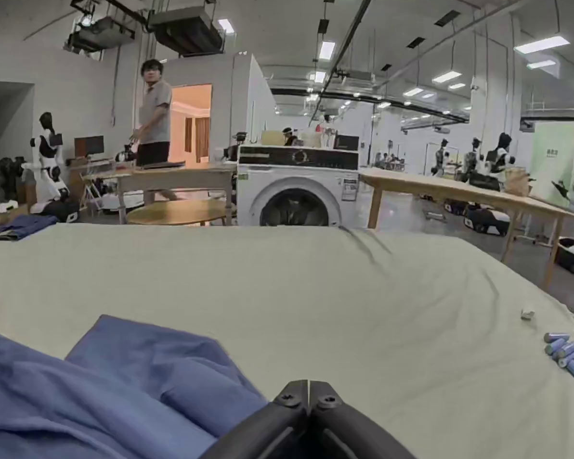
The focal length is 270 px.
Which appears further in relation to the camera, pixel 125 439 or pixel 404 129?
pixel 404 129

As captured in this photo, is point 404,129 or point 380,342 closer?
point 380,342

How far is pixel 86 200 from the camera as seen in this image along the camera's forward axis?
3803 mm

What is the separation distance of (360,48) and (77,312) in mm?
9437

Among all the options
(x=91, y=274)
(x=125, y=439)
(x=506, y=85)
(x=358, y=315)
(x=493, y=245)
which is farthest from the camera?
(x=506, y=85)

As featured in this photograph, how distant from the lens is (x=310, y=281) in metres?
0.527

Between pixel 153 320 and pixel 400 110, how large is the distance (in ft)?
26.924

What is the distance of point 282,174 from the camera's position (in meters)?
1.280

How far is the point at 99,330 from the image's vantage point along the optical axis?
0.319m

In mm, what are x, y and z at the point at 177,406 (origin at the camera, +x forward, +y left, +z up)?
(224, 115, -175)

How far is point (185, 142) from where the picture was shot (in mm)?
6197

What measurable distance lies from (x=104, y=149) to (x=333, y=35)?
7.072 meters

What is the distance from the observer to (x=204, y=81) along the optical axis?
5.534 meters

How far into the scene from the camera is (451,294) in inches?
18.87

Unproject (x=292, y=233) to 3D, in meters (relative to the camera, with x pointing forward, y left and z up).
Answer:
(0.843, -0.017, -0.011)

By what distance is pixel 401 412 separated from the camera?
0.753 ft

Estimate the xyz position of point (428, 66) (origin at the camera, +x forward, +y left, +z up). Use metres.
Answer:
(6.638, -4.072, 5.061)

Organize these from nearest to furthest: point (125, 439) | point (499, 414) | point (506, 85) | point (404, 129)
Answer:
point (125, 439) → point (499, 414) → point (506, 85) → point (404, 129)

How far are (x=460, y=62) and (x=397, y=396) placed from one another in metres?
8.523

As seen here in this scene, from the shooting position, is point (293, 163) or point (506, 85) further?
point (506, 85)

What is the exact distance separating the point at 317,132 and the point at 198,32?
4607 mm

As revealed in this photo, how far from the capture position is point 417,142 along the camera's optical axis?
6.845 m

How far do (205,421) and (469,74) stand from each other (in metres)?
8.701
